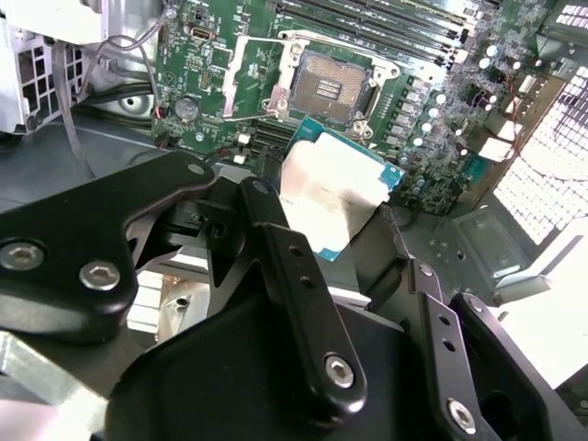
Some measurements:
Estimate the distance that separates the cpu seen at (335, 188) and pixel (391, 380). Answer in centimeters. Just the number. 8.4
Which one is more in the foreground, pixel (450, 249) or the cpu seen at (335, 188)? cpu seen at (335, 188)
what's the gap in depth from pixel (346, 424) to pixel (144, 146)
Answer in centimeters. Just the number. 26.1
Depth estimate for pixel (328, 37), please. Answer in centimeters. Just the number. 28.4
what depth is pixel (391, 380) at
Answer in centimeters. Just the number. 7.8
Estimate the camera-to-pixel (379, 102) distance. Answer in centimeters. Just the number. 31.3
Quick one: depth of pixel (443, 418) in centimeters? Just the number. 6.7
